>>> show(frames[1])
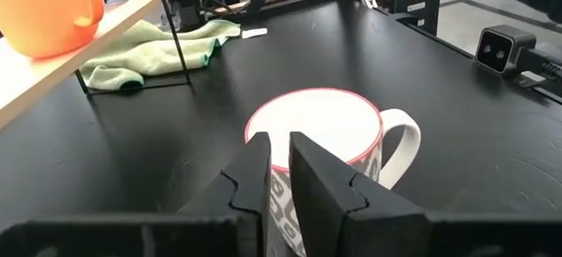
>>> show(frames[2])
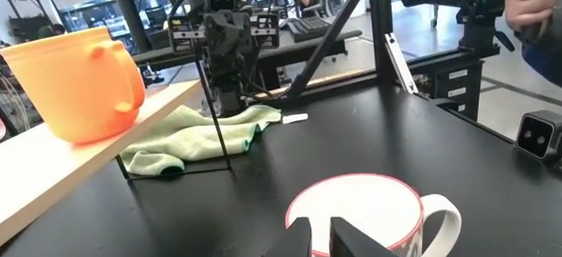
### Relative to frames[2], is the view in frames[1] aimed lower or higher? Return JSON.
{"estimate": "lower"}

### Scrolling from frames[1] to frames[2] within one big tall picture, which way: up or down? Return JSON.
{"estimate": "up"}

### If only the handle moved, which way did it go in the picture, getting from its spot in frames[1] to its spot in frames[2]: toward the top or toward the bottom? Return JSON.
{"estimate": "toward the bottom"}

